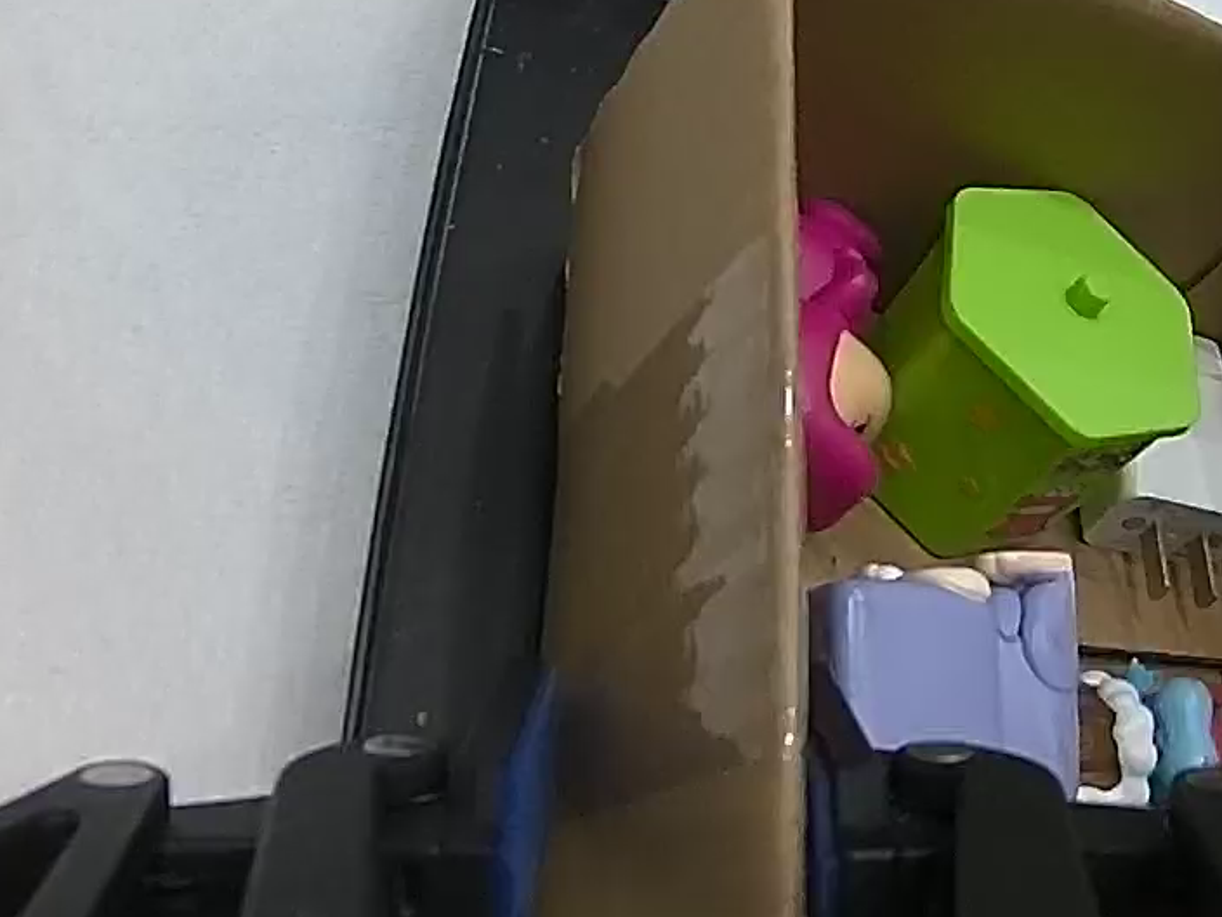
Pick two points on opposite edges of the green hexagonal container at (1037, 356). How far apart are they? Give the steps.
True size ≈ 4.9 cm
Edges: (937, 241), (1083, 488)
Size in the image = √((1083 − 937)² + (488 − 241)²) = 287 px
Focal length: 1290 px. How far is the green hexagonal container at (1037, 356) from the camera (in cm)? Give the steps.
Distance = focal length × true size ÷ size in the image = 1290 × 4.9 ÷ 287 = 22.0 cm
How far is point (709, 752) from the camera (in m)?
0.12
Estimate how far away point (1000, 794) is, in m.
0.09
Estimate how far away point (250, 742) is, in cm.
18.8
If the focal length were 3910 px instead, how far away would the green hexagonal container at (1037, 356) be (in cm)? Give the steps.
Distance = focal length × true size ÷ size in the image = 3910 × 4.9 ÷ 287 = 66.8 cm
